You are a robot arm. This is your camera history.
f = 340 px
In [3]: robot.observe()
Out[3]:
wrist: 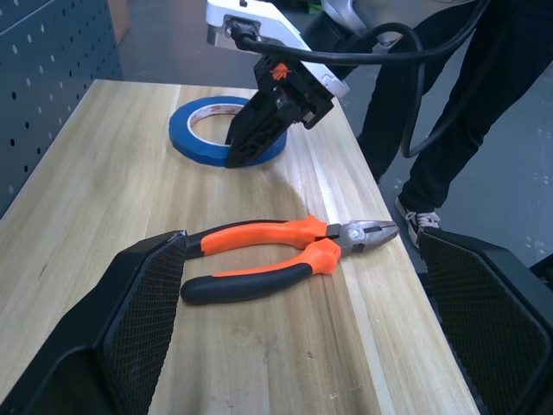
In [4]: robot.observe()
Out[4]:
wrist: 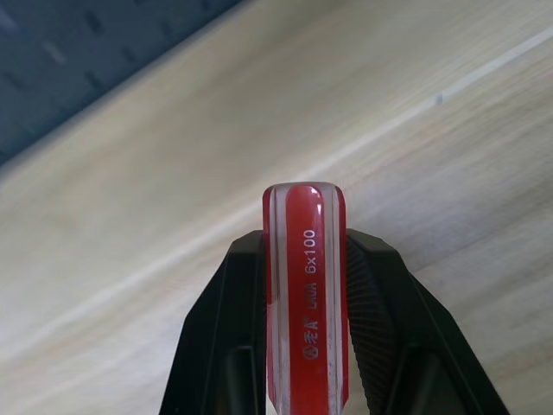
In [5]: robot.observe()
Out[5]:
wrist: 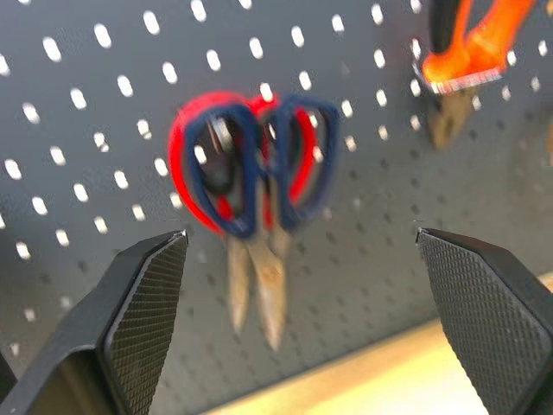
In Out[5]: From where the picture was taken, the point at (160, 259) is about 3.2 inches away.
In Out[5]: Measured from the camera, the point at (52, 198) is 7.6 inches away.
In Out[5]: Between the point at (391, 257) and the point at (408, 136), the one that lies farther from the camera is the point at (391, 257).
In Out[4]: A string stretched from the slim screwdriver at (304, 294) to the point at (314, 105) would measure 4.4 inches.
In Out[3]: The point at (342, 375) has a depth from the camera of 7.2 inches.
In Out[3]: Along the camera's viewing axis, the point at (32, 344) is 7.0 inches out.
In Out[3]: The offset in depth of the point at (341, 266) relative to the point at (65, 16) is -3.3 inches.
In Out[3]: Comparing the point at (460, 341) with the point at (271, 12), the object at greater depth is the point at (271, 12).
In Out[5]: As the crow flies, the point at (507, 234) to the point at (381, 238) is 5.1 inches.
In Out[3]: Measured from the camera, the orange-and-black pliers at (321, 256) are 8.6 inches away.
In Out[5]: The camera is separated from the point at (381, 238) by 10.7 inches.
